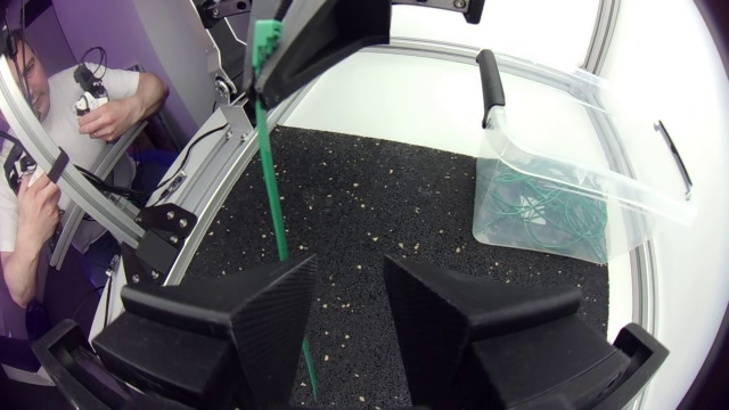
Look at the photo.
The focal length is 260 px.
[request] Depth of the spot at pixel <456, 117> from the viewer? No need to be exact. Don't use digits.
[reply] forty-three centimetres
[request] Estimate the camera's range to the spot at pixel <190, 195>. No need to be exact. Don't use digits.
[reply] thirty-six centimetres
[request] Is it the case that the spot at pixel <206, 91> lies farther from the camera than the spot at pixel <404, 289>? Reply YES or NO.
[reply] YES
[request] Which lies at a shorter distance from the camera: the spot at pixel <557, 175> or the spot at pixel <190, 108>?
[reply] the spot at pixel <557, 175>
[request] How much distance separates the camera from the spot at pixel <181, 242>? No need to be exact. Don't use digits.
[reply] thirty centimetres
